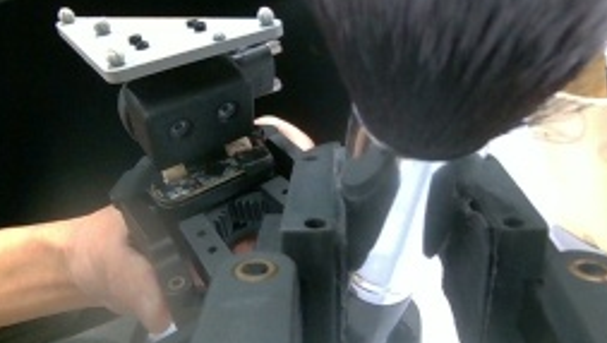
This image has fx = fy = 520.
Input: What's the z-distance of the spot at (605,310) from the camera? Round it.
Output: ~6 centimeters
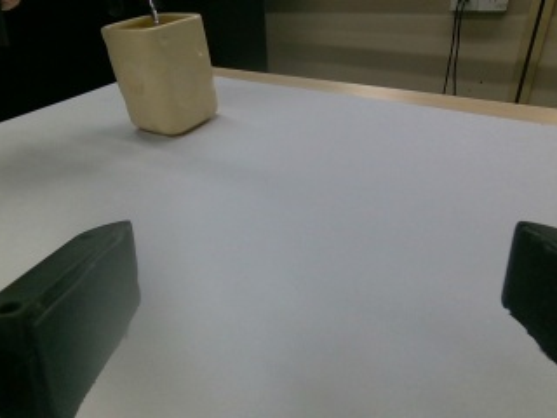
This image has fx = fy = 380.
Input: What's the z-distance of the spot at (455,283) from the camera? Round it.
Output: ~20 centimeters
